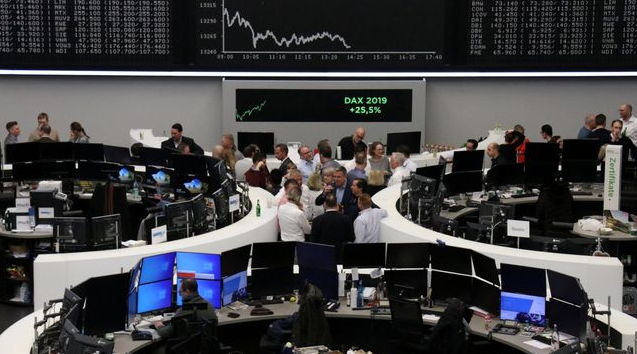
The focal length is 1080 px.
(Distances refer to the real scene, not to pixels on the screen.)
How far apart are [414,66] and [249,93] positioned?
2.76m

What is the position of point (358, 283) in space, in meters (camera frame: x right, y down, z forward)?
(0.36, 0.96, 9.73)

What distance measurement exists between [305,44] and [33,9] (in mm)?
4492

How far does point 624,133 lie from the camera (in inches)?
628

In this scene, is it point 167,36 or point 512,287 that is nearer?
point 512,287

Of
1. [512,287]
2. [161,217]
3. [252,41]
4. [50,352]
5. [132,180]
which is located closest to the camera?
[50,352]

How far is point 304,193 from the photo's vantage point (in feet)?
42.2

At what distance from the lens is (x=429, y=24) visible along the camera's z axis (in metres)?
17.7

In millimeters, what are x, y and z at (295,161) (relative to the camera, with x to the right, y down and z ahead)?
(-330, -223, 15483)

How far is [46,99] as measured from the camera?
1823 centimetres

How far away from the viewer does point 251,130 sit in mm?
17822

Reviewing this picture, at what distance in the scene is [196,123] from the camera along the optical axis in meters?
18.3

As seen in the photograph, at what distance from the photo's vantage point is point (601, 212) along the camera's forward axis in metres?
14.9

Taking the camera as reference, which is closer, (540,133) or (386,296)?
(386,296)

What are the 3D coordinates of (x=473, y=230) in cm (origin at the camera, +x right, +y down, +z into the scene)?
(164, 57, 1143)

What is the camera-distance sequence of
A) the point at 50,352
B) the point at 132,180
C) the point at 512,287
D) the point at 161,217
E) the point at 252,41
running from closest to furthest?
the point at 50,352 < the point at 512,287 < the point at 161,217 < the point at 132,180 < the point at 252,41

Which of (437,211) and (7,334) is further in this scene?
(437,211)

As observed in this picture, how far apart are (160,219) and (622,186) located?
6487 mm

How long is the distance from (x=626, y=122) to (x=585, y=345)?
871 cm

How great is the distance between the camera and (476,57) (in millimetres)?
17767

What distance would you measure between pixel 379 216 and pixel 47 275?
3587 mm

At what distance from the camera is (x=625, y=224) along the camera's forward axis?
1262cm

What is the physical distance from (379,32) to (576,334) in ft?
32.1
